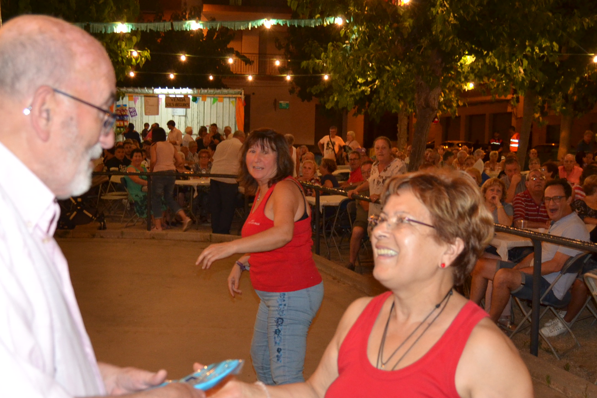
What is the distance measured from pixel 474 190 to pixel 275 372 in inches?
82.5

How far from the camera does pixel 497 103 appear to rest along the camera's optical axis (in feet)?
166

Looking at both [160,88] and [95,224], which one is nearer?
[95,224]

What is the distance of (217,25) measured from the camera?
41.7ft

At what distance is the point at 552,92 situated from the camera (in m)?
22.7

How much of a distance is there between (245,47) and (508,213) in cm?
3487

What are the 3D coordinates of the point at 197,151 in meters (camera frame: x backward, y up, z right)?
(-21.30, 1.39, -3.00)

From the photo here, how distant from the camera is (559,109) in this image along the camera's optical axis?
24207 millimetres

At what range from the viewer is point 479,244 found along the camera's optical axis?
2.29m

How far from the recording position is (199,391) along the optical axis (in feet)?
5.66

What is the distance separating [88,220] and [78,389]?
11.8 meters

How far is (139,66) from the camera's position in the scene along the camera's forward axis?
1418 inches

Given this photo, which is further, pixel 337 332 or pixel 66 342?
pixel 337 332

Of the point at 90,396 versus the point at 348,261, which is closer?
the point at 90,396

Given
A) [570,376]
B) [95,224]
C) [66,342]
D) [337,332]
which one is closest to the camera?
[66,342]

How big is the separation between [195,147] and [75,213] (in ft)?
30.4

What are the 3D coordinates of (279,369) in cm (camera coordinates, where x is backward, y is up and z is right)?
(-401, -95, -11)

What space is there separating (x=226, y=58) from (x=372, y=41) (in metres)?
24.7

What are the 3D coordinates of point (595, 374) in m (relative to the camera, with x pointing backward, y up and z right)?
(-6.25, -1.49, 2.50)

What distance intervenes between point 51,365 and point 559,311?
271 inches

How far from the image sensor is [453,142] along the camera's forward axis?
39788 millimetres

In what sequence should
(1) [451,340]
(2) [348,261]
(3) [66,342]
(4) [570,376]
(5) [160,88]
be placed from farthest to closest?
(5) [160,88]
(2) [348,261]
(4) [570,376]
(1) [451,340]
(3) [66,342]

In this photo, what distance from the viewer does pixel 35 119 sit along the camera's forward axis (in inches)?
60.6
